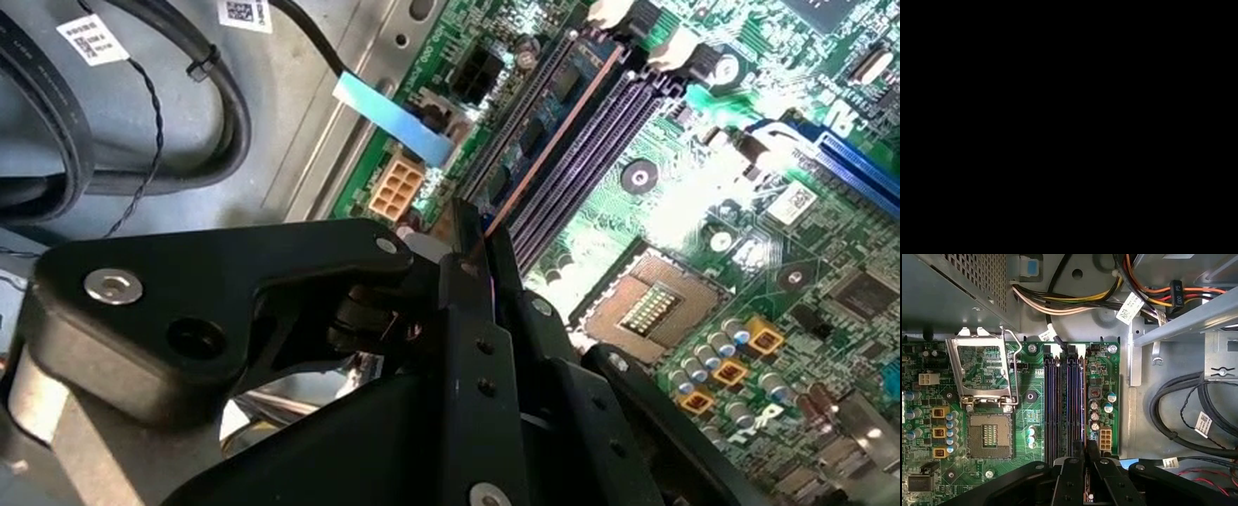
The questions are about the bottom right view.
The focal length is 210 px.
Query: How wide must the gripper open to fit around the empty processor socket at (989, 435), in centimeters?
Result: I'd put it at 3.9 centimeters.
